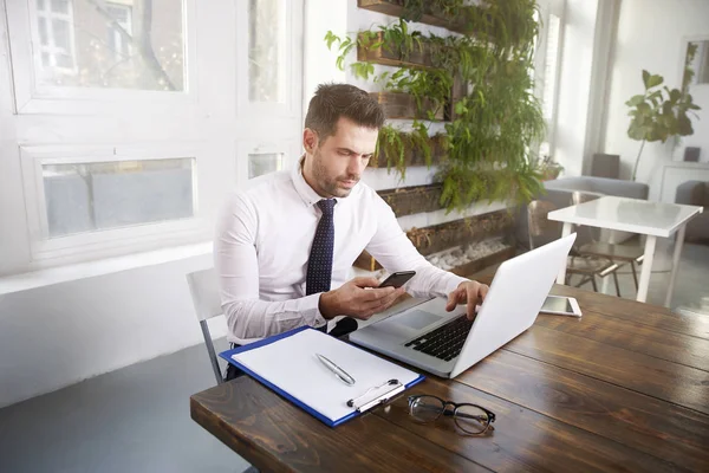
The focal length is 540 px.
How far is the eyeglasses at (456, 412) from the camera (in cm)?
88.7
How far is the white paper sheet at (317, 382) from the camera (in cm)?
99.5
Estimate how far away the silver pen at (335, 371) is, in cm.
96.6
